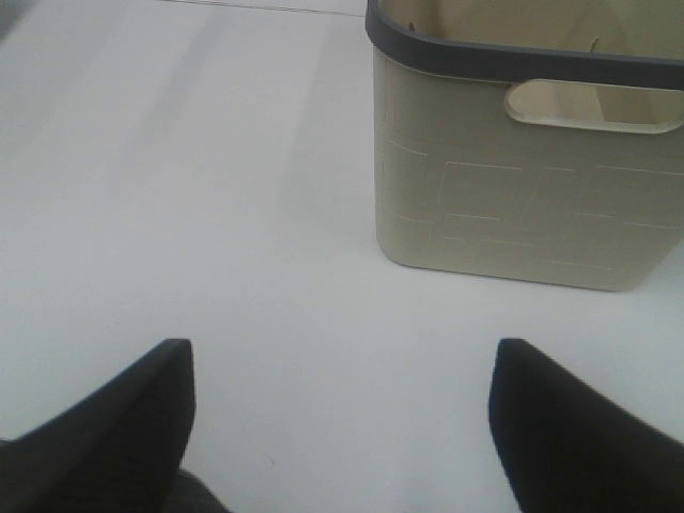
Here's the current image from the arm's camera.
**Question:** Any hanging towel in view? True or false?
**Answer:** False.

**Question:** What's the depth of pixel column 146, row 47 in this frame, in cm? Digits only.
**Answer:** 61.9

**Question:** For this image, determine the depth of the beige basket @ column 513, row 204. Answer in cm. Digits only.
**Answer:** 34.9

